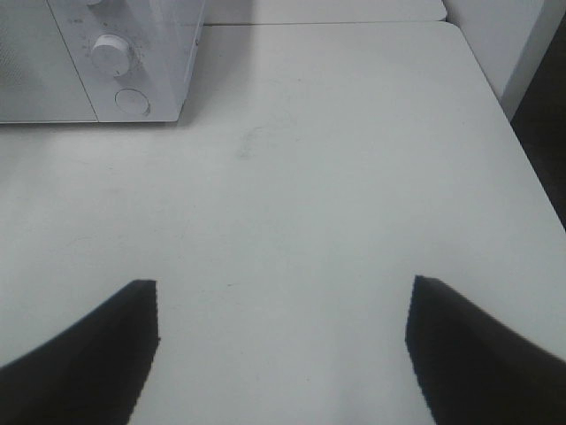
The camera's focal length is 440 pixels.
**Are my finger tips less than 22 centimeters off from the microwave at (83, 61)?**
No

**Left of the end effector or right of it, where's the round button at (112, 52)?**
From what I can see, left.

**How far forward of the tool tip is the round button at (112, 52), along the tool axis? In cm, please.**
About 36.1 centimeters, forward only.

